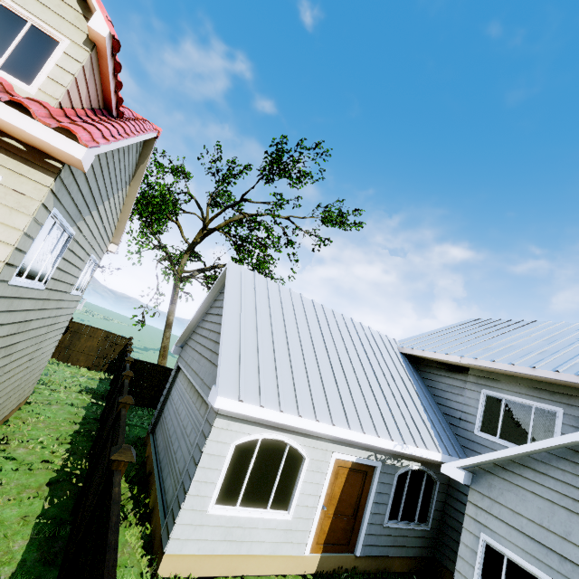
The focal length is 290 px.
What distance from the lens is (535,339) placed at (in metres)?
10.4

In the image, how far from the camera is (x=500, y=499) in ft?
18.2

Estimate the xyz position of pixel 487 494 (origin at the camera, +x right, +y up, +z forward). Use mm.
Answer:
(3916, -4059, 5734)

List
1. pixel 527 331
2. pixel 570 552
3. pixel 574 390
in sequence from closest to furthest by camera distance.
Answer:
pixel 570 552
pixel 574 390
pixel 527 331

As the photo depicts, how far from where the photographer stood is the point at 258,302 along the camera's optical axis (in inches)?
325

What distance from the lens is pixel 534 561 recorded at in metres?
4.88

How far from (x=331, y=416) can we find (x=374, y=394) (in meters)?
2.26

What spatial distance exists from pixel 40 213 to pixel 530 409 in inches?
476

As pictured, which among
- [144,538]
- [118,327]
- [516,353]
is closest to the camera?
[144,538]

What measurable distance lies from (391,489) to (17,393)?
35.7ft

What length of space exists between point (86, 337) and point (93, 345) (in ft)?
1.93

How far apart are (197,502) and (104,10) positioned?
28.5 ft

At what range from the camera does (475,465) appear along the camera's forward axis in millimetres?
6023

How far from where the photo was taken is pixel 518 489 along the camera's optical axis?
5402 millimetres

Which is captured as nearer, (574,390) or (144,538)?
(144,538)

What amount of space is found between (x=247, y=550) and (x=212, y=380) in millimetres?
3465

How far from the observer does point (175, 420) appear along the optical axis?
8.44 metres

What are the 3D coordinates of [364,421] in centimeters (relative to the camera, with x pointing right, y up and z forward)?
(187, -330, 726)

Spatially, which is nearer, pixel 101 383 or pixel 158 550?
pixel 158 550

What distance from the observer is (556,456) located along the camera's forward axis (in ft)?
16.9

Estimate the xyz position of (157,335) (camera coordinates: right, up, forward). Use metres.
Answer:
(-30.15, -10.46, 66.31)

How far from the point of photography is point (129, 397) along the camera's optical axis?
21.4ft

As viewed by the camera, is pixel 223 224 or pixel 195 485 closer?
pixel 195 485
